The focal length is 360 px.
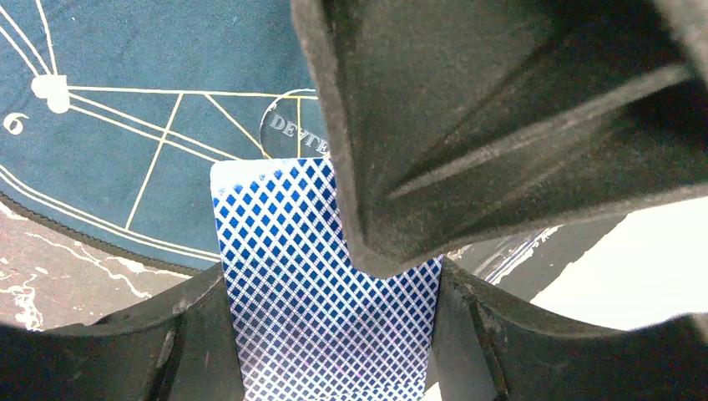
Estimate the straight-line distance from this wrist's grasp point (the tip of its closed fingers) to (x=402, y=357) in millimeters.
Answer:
49

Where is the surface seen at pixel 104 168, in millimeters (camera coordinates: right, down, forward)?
(-162, -24, 239)

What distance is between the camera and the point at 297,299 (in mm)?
104

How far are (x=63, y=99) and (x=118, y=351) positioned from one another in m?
0.23

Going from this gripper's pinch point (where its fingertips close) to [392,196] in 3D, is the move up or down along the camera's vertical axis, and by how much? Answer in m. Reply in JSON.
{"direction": "up", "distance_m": 0.019}

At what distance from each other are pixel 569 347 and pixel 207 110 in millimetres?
236

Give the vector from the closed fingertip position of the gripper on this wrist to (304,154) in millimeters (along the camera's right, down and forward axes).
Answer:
(-27, -52, 100)

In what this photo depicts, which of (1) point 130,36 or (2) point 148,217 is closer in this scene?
(1) point 130,36

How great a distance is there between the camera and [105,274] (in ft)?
0.91

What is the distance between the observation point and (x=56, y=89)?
0.22m

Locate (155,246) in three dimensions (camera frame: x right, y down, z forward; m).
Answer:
(-0.144, 0.031, 0.269)

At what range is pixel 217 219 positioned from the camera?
9.2 cm

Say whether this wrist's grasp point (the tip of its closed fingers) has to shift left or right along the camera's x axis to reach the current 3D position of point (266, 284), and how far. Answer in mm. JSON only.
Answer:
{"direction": "left", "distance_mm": 20}

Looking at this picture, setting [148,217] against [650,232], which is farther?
[650,232]

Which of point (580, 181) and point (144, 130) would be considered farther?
point (144, 130)

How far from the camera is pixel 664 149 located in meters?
0.05

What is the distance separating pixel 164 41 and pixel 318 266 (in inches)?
7.44

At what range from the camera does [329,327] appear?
11.0cm

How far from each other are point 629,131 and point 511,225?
0.03 m

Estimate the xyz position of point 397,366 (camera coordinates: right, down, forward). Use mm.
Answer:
(17, 55, 122)

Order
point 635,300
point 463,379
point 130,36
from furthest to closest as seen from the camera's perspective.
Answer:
point 635,300 > point 130,36 > point 463,379

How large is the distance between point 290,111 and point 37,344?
0.694 ft

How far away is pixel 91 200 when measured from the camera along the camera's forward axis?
9.70 inches

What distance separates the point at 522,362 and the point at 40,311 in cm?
35.6

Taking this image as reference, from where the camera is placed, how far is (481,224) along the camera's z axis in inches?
2.97

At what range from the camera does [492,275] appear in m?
0.33

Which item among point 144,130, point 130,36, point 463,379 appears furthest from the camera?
point 144,130
